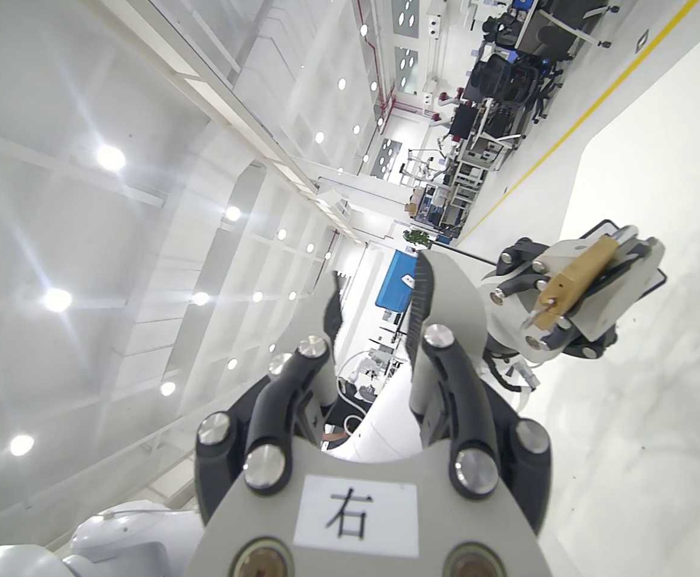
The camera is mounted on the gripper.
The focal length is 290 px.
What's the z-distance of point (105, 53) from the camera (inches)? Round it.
That's 98in.

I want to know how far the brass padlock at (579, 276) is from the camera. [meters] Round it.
The depth is 0.12m.

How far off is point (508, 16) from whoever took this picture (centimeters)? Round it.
Somewhere near 288cm.

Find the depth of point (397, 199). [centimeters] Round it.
It's roughly 554cm from the lens.

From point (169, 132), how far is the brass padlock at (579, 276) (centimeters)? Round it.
About 436cm apart.

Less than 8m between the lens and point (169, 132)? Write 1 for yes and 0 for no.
1

